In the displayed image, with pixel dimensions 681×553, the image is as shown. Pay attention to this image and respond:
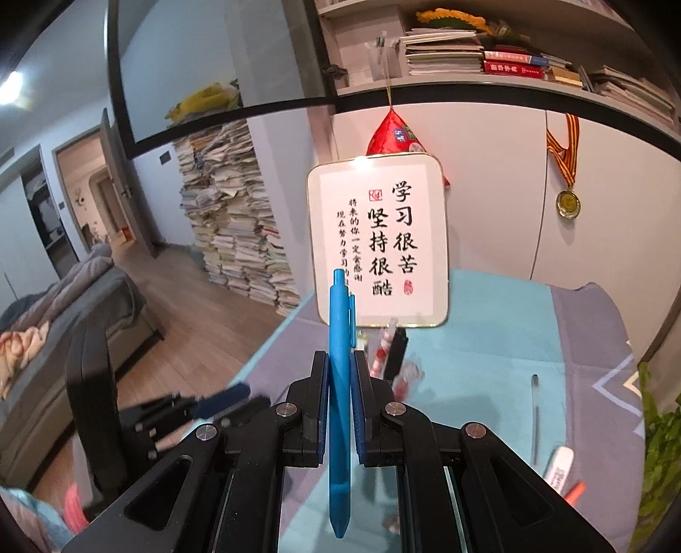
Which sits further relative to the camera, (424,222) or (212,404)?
(424,222)

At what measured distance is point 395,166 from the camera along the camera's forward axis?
323mm

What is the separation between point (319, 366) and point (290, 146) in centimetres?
67.7

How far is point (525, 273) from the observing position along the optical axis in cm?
54.6

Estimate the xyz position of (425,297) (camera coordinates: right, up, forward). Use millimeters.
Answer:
(120, -9, 350)

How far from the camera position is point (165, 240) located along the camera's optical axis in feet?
8.956

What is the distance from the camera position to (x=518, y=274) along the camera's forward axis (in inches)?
21.98

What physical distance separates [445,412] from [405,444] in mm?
234

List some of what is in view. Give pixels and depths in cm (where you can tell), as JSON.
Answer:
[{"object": "thin clear pen", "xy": [535, 409]}, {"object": "blue pen", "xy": [339, 383], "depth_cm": 11.2}, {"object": "white correction tape", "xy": [560, 466]}]

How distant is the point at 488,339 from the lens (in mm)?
315

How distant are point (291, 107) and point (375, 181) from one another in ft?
1.028

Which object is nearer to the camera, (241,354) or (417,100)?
(417,100)

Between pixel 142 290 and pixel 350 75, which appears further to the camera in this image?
pixel 142 290

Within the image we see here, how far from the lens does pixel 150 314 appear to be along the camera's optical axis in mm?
1232

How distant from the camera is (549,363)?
253mm

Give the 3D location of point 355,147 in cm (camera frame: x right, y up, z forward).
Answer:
(4.3, 36.7, 60.0)

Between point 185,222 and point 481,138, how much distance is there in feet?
8.160

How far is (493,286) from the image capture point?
0.397m
